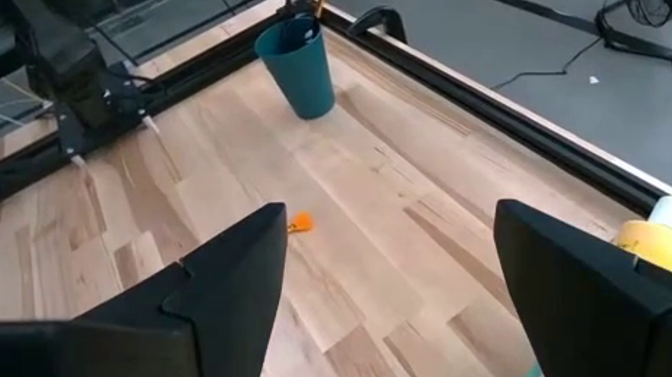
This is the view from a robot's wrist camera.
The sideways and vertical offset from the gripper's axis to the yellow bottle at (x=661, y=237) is 0.168 metres to the right and 0.095 metres down.
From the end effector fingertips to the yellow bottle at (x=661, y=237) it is 0.237 metres.
